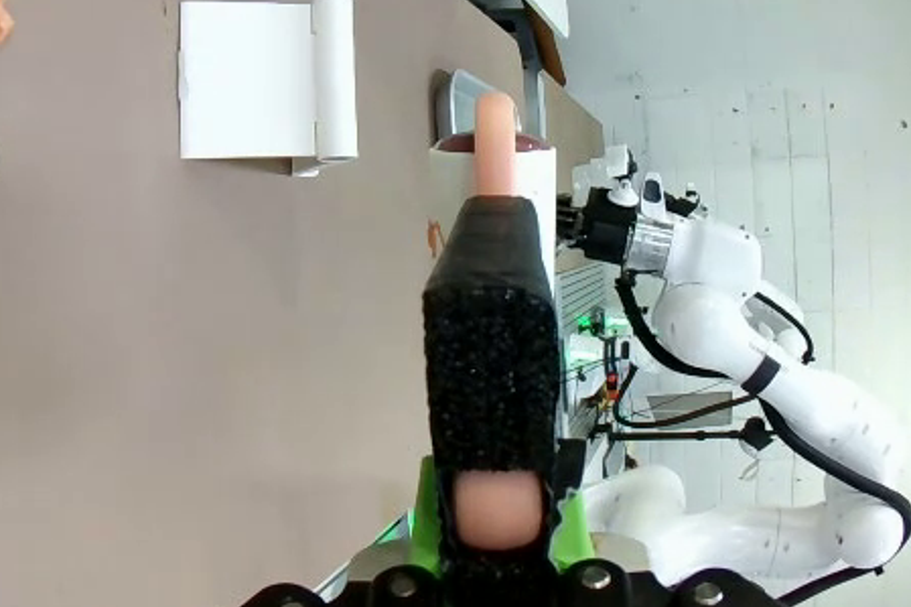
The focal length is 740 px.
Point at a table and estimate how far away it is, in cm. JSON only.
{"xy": [33, 368], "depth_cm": 32.4}
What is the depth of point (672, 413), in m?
2.776
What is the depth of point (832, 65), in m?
3.446
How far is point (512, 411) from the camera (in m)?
0.094
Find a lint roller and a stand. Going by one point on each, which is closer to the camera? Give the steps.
Lint roller: pixel (496, 352), depth ≈ 9.1 cm
Stand: pixel (250, 80), depth ≈ 44.8 cm
Compare the depths: 9.1 < 44.8
Answer: lint roller
